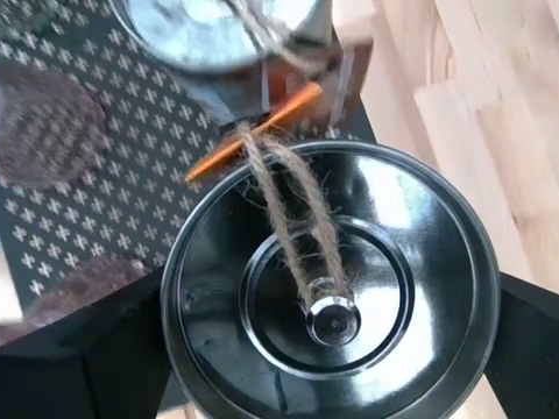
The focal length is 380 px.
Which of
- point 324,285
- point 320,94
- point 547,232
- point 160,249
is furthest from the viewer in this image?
point 547,232

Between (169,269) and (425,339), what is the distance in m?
0.062

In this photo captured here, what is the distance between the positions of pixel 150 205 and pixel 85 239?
0.137ft

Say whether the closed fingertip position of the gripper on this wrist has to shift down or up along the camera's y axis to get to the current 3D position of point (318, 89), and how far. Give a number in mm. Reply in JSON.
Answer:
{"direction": "up", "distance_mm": 58}

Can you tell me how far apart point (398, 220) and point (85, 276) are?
174 mm

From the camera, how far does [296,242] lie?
0.287 ft

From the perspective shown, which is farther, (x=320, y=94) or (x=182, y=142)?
(x=182, y=142)

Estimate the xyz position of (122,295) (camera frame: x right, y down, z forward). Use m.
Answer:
(-0.034, 0.018, 0.082)

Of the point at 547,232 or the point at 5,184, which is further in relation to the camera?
the point at 547,232

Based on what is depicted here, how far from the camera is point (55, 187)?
0.705 feet

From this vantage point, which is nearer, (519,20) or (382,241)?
(382,241)

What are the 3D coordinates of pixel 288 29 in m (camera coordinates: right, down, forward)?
(0.003, -0.057, 0.119)

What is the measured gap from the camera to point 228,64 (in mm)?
121

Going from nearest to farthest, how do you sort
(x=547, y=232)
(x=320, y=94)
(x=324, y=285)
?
(x=324, y=285) → (x=320, y=94) → (x=547, y=232)

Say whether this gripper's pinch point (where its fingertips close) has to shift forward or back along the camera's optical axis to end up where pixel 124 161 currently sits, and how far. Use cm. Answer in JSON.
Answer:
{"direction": "forward", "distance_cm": 10.6}

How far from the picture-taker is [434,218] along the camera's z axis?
0.086 meters

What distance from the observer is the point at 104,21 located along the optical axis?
219mm

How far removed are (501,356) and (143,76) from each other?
0.214 meters

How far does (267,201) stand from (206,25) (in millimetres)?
74

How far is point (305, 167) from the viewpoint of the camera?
84 mm

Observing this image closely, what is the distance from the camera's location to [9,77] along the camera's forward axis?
0.179 m

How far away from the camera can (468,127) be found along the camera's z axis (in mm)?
330

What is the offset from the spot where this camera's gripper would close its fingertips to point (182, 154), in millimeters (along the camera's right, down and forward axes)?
(-67, -51, 103)

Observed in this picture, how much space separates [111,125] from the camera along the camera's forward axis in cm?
21.6

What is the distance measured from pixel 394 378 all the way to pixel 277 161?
59 millimetres

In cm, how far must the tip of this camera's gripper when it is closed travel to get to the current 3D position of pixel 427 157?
26.1

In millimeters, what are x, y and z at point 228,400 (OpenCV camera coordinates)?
(-12, 45, 88)
